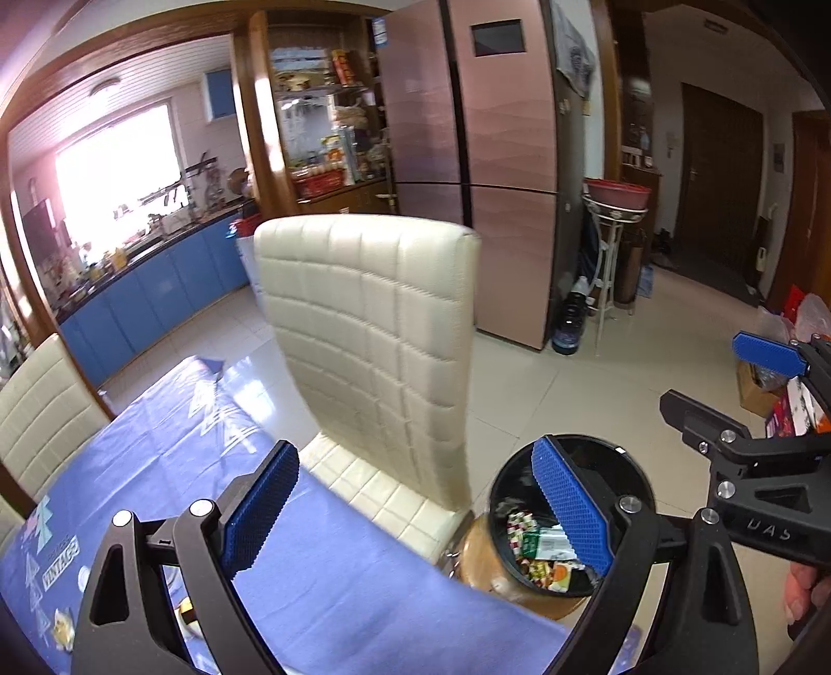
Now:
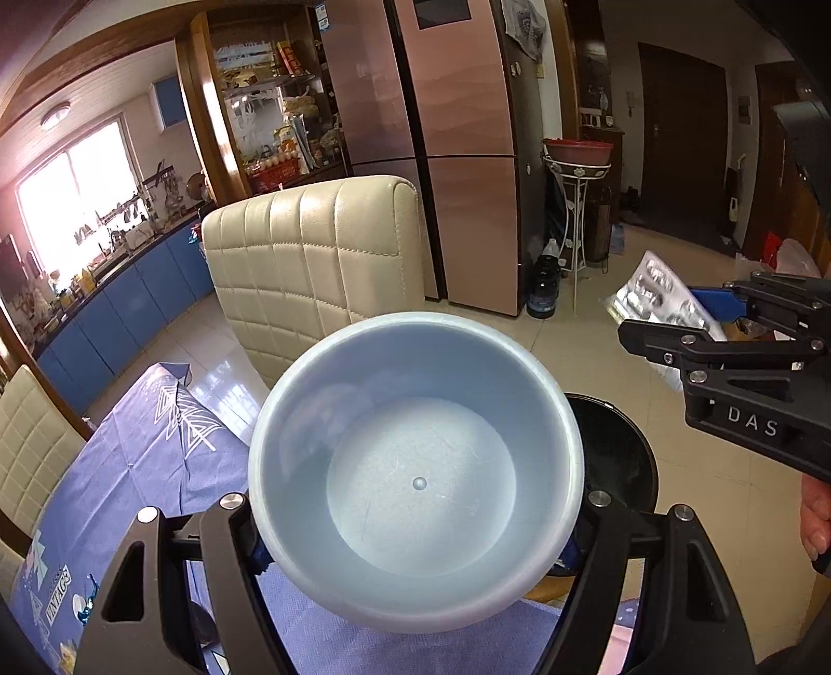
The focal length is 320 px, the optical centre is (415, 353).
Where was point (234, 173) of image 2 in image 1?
[279, 175]
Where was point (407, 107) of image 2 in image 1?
[457, 133]
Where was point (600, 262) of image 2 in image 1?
[627, 304]
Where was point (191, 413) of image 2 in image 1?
[230, 412]
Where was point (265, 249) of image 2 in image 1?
[322, 269]
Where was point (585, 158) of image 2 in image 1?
[623, 201]
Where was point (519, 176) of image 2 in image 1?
[558, 213]
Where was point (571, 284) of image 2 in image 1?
[596, 323]
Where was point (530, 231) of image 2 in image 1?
[563, 267]
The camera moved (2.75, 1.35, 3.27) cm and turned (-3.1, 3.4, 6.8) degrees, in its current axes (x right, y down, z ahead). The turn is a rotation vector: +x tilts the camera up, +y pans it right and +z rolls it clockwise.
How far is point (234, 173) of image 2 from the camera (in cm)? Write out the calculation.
Match in image 1: (279, 175)
Lens distortion: too large to triangulate
Estimated depth ≈ 129.4 cm
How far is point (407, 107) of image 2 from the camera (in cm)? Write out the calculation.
Match in image 1: (457, 133)
Lens distortion: too large to triangulate
Estimated depth ≈ 103.8 cm
